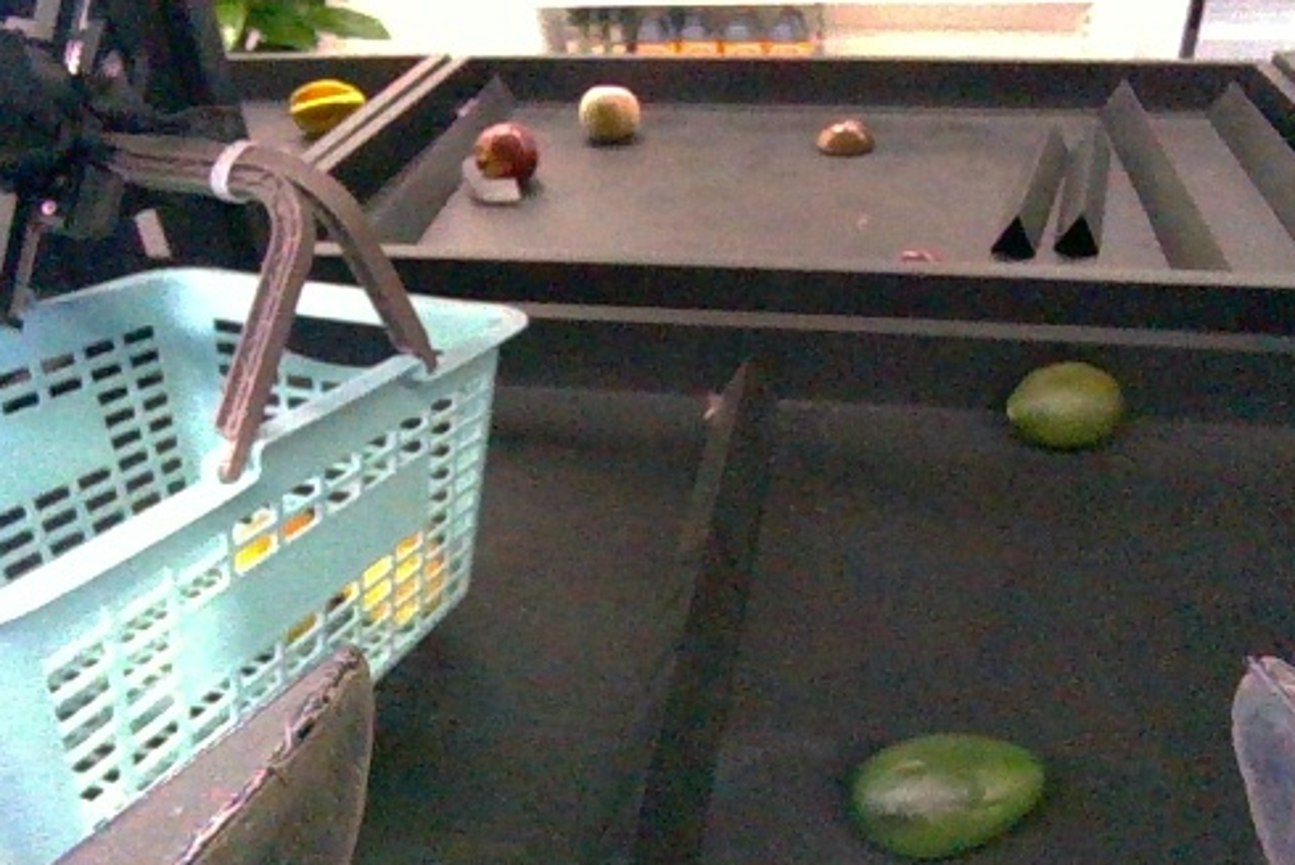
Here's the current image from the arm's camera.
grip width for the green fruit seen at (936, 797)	6.1 centimeters
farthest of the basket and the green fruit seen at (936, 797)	the green fruit
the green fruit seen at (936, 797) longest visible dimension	9.6 centimeters
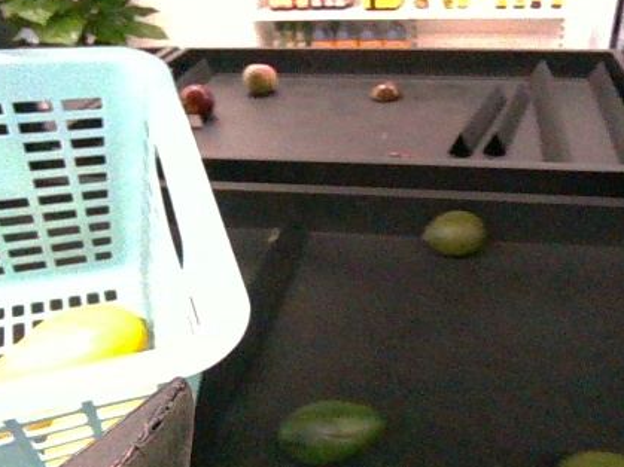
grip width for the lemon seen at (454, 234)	7.7 centimeters
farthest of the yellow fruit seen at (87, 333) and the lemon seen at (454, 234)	the lemon
